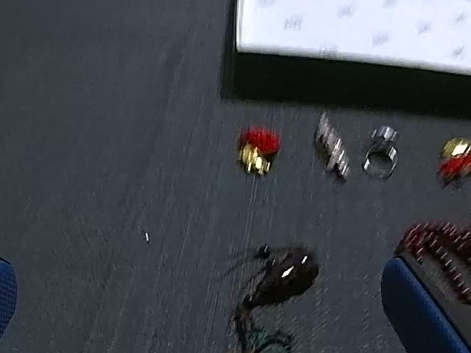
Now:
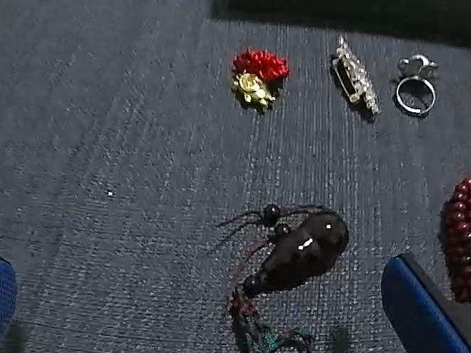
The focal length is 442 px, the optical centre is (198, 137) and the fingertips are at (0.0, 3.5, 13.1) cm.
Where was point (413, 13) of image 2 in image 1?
[385, 91]
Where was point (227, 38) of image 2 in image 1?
[234, 117]
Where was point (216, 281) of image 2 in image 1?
[224, 299]
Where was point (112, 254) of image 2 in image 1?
[149, 280]
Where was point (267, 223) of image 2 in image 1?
[261, 257]
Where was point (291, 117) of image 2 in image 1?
[281, 180]
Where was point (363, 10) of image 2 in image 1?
[343, 90]
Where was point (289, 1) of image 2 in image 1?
[284, 85]
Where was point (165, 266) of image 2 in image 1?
[188, 288]
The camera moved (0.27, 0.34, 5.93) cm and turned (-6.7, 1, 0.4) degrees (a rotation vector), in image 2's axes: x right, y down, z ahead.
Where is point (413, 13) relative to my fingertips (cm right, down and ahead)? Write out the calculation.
Match in image 1: (385, 91)
Lens distortion: too large to triangulate
Estimated depth: about 20.8 cm
Right of the camera: about 11.4 cm
Down from the camera: about -6.6 cm
Offset = (right, down, depth) - fingertips = (11.4, -6.6, 20.8) - (0.0, 3.5, 13.1) = (11.4, -10.1, 7.7) cm
Is that point where the fingertips would close? no
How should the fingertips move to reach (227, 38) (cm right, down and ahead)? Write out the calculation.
Match in image 1: (234, 117)
Lens distortion: small
With the camera's turn undone = (234, 117) rotated by (6.7, -1, -0.4) degrees = (226, 65)
Parallax in y = 65 - 38 = 27 px
Pixels from centre = 65 - 137 = -72 px
Depth = (focal length * move down - pixels from centre * move ahead) / parallax = (442 * 0.34 - (-72) * 5.93) / 27 = (150.28 - (-426.96)) / 27 = 577.24 / 27 = 21.4 cm
Right of the camera = (x - centre x) * depth / focal length = (227 - 198) * 21.4 / 442 = 1.4 cm
Down from the camera = (y - centre y) * depth / focal length = (38 - 137) * 21.4 / 442 = -4.8 cm
Offset = (right, down, depth) - fingertips = (1.4, -4.8, 21.4) - (0.0, 3.5, 13.1) = (1.4, -8.3, 8.3) cm
Is that point where the fingertips would close? no
